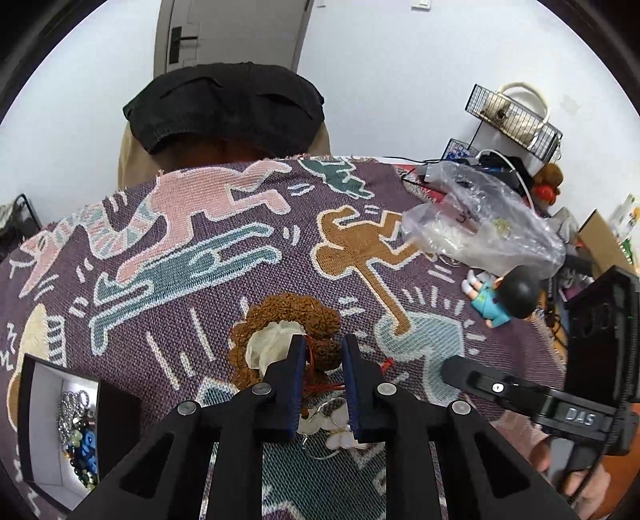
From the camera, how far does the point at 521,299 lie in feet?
0.685

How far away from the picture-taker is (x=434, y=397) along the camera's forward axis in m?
0.192

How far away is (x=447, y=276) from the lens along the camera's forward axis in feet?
0.976

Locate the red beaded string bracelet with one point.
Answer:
(310, 354)

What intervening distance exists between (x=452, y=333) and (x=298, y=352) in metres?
0.205

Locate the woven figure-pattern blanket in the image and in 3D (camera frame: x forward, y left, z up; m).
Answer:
(192, 240), at (0.247, 0.145, 0.042)

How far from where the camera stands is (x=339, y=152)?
1160mm

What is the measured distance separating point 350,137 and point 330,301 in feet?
3.589

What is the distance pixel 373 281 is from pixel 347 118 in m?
1.093

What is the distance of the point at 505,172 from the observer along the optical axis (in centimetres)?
30.6

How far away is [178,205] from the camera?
0.879 feet

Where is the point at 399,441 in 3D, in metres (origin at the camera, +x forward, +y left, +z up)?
(0.056, -0.022, -0.046)

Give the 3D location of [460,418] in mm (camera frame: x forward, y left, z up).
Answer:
(61, -45, -46)

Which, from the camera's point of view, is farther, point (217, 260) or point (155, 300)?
point (217, 260)

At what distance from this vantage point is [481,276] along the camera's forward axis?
0.293m

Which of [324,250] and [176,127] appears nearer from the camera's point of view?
[324,250]

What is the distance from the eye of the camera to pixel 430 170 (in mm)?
326

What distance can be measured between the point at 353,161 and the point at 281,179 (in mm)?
172
